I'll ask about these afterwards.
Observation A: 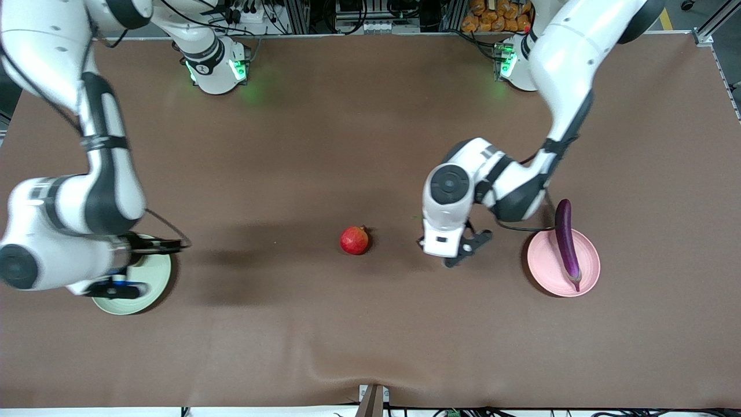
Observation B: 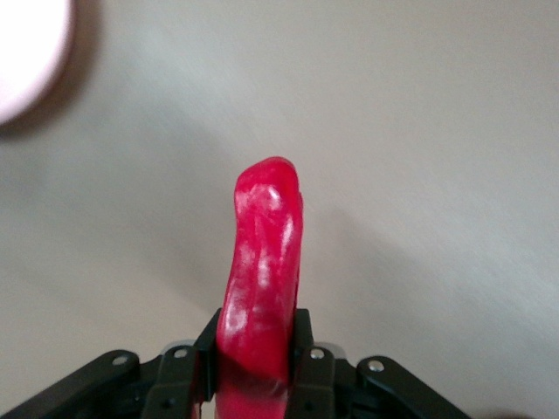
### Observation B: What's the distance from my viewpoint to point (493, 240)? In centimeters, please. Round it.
It's about 25 centimeters away.

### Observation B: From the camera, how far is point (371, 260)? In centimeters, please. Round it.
It's about 26 centimeters away.

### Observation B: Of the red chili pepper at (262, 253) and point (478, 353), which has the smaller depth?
The red chili pepper at (262, 253) is nearer.

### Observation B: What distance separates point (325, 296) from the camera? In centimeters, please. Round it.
The depth is 27 centimeters.

